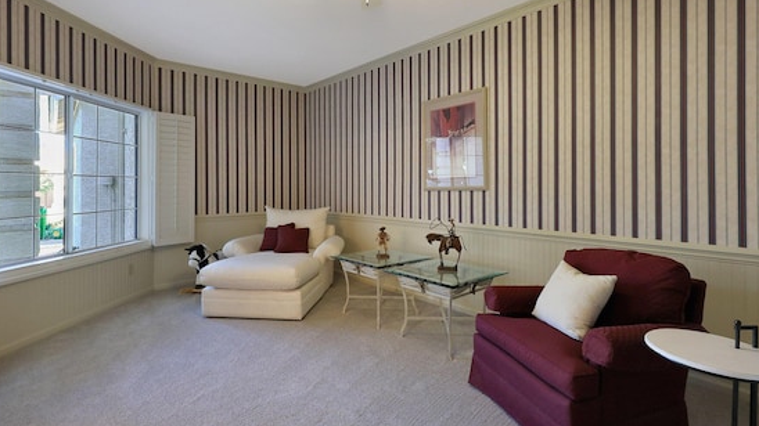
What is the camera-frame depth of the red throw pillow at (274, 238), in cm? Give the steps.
Edges: (259, 250), (295, 224)
Real size across the view ≈ 49.9 cm
Size in the image = √((295 - 259)² + (250 - 224)²) = 44 px
Focal length ≈ 400 px
Depth = focal length · real size / size in the image = 400 · 49.9 / 44 = 453.6 cm
